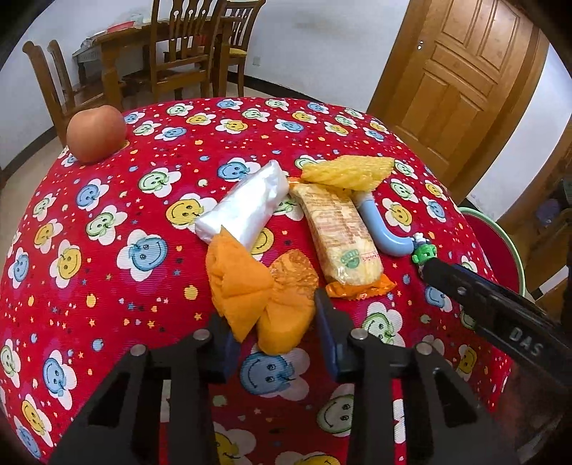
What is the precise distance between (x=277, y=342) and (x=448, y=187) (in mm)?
1965

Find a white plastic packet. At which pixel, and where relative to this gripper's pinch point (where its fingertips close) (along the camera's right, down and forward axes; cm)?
(247, 207), offset (-2.2, -5.3, 0.3)

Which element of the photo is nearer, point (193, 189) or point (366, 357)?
point (366, 357)

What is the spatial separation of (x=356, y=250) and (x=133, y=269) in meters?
0.14

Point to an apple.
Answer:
(96, 133)

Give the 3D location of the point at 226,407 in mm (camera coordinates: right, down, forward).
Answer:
(-29, 86, 84)

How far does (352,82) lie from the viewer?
1.26m

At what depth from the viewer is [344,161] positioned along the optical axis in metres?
0.18

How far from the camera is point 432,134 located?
4.204 feet

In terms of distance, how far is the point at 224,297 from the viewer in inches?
3.44

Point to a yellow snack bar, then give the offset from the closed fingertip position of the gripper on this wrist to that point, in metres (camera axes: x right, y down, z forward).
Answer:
(340, 235), offset (0.036, -0.035, 0.005)

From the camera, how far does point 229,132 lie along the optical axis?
0.726ft

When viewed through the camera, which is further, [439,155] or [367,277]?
[439,155]

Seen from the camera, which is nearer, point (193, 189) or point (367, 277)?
point (367, 277)

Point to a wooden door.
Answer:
(461, 82)

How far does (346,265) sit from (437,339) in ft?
0.33

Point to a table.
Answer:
(111, 67)

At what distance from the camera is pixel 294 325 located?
10.0 centimetres

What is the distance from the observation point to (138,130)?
8.22 inches

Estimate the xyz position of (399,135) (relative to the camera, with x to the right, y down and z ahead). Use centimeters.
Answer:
(93.3, -82.0, 146.4)

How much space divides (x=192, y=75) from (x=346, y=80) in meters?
1.09

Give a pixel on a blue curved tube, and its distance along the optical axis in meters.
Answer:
[378,229], 0.156 meters

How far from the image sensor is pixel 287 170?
196mm
